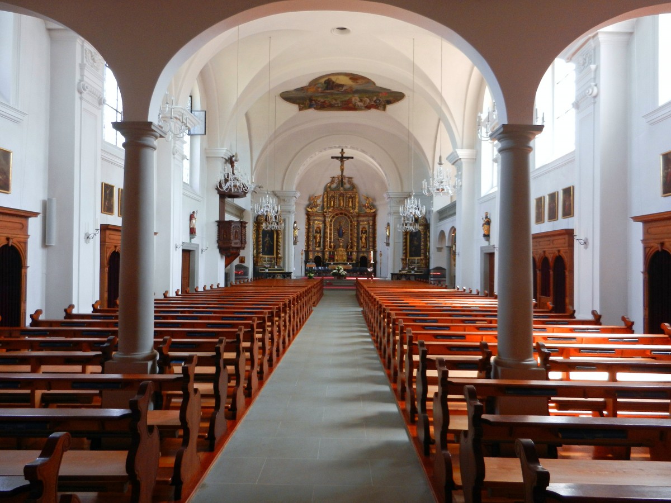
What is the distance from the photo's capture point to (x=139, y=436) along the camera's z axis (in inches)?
111

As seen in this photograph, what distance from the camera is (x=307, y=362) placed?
792cm

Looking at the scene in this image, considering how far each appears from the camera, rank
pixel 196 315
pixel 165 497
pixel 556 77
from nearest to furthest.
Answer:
1. pixel 165 497
2. pixel 196 315
3. pixel 556 77

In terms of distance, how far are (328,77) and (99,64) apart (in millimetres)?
10237

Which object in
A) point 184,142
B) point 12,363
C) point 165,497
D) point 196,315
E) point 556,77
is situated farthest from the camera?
point 184,142

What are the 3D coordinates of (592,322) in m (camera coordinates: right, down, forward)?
(3.76, 1.04, 7.27)

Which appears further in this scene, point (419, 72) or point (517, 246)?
point (419, 72)

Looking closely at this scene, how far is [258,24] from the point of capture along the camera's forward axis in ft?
41.6

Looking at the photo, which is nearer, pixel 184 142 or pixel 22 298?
pixel 22 298

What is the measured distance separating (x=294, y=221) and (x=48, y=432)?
2825cm

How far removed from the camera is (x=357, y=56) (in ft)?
52.0

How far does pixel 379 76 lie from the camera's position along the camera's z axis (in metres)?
18.1

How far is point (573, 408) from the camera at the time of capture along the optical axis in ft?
16.2

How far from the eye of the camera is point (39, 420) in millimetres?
2863

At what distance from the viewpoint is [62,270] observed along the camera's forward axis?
901 cm

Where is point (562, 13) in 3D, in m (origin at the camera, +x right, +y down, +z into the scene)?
(2.32, -2.43, 5.09)

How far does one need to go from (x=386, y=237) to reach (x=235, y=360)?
2627cm

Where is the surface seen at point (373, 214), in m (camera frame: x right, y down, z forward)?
(2.50, -2.46, 33.03)

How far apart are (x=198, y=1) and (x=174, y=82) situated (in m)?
8.01

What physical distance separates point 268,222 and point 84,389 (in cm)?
1668

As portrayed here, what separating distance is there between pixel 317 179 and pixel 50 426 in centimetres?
3067

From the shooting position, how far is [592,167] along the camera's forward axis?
9.42 metres

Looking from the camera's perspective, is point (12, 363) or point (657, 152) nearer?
point (12, 363)
